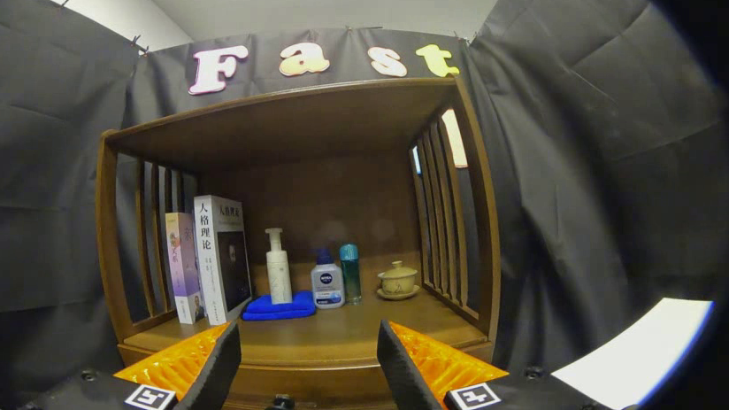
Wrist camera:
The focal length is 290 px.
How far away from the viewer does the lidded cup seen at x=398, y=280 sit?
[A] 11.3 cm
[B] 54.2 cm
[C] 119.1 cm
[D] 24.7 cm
[B]
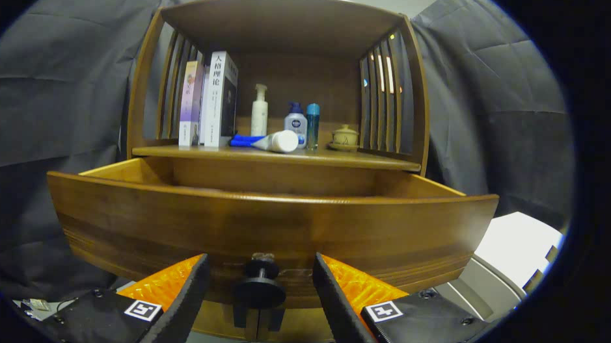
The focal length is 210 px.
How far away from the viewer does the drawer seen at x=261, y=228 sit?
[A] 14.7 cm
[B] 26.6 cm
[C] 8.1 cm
[A]
